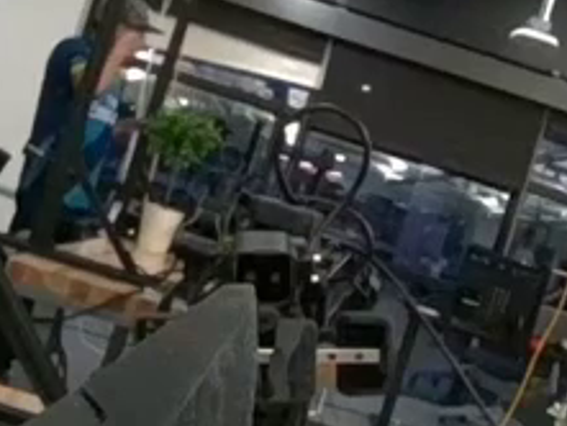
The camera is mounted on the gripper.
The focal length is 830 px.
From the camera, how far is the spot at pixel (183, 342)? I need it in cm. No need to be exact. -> About 9 cm.
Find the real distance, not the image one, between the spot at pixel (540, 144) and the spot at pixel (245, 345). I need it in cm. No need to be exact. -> Approximately 493 cm.
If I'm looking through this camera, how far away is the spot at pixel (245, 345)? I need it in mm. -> 96 mm.
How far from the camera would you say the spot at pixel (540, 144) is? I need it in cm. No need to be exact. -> 477 cm.
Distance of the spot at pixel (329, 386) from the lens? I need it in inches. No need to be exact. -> Around 24 in.
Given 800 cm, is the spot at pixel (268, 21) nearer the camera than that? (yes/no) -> Yes.
